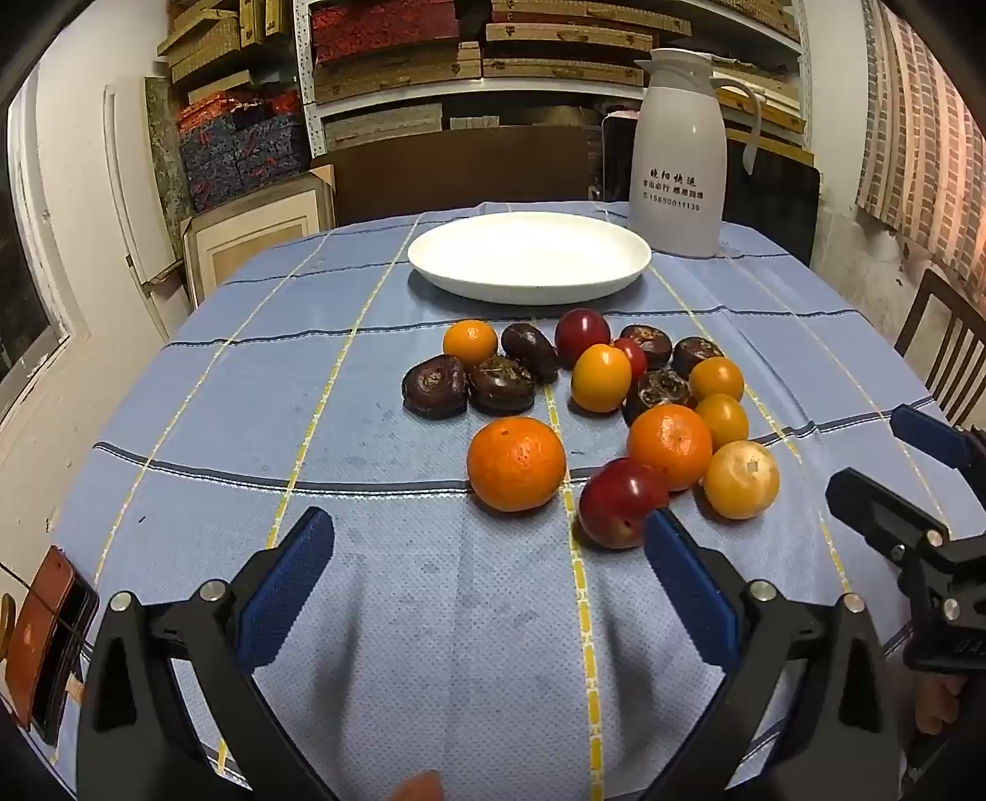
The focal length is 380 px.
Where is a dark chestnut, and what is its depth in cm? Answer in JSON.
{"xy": [432, 387], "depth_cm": 22.7}
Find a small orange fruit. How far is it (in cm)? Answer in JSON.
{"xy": [515, 460], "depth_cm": 16.3}
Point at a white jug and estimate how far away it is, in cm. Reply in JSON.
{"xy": [679, 145], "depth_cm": 34.3}
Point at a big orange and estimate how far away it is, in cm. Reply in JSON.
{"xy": [669, 437], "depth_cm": 16.6}
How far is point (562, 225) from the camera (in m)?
0.452
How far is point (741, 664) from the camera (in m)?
0.045
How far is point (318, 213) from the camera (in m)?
1.015
